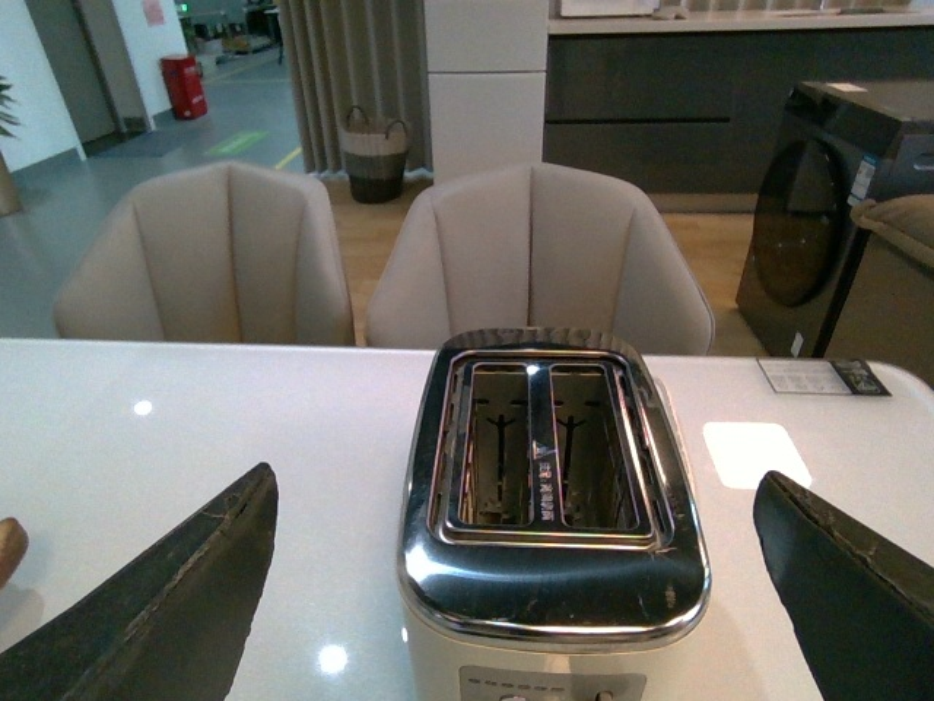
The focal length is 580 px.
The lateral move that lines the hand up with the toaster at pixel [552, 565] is 3 cm to the right.
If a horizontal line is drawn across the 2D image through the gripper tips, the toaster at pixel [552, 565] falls below it.
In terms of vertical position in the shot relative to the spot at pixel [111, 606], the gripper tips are further up.
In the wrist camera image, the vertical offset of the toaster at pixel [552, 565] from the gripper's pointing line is 15 cm down.
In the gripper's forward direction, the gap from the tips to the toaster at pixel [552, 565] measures 11 cm.
